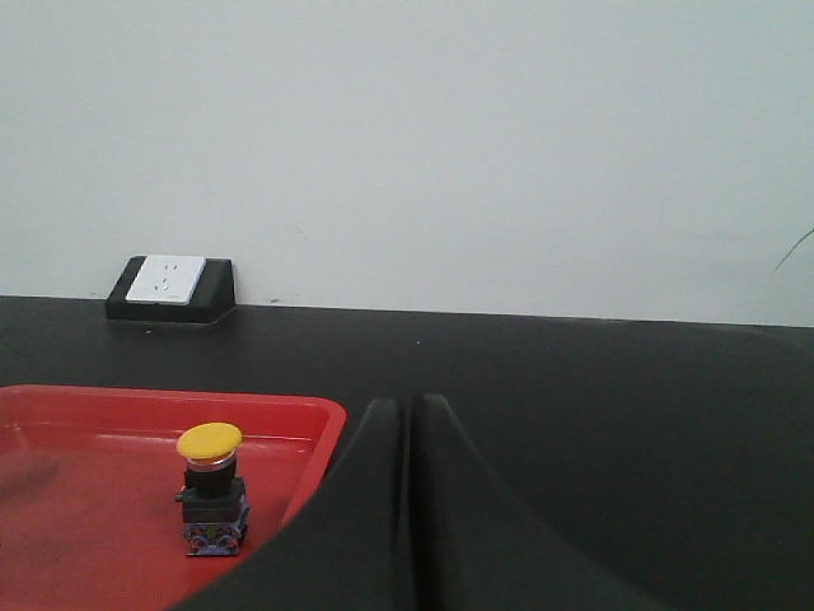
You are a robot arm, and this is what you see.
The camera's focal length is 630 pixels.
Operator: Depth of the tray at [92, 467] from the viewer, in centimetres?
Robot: Depth: 49.9 centimetres.
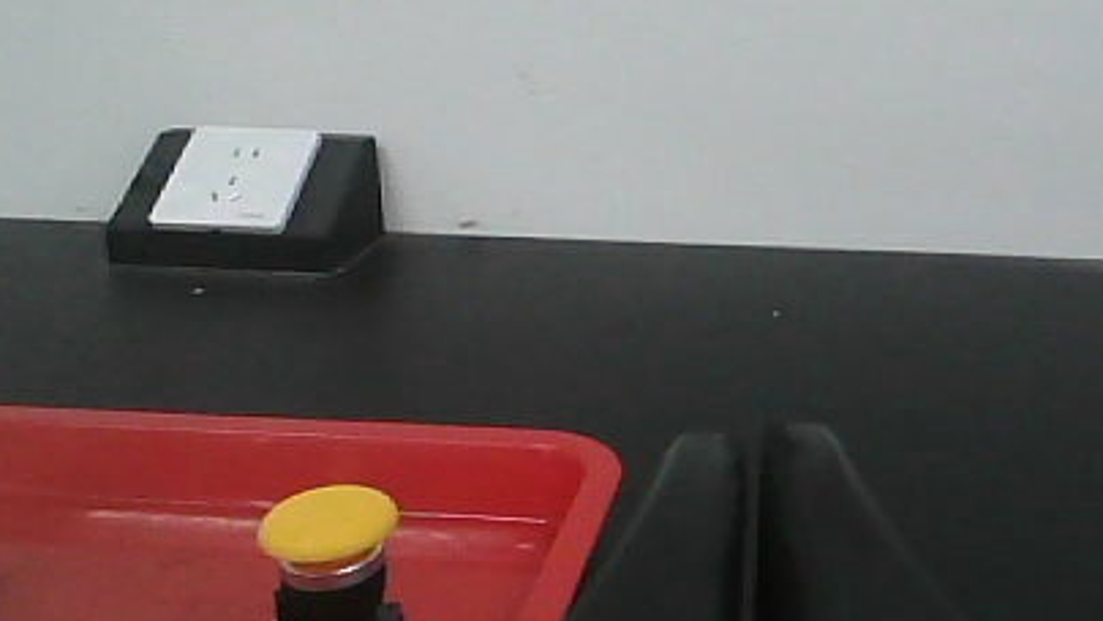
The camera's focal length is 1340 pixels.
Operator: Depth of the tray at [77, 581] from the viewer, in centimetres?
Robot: Depth: 49.9 centimetres.
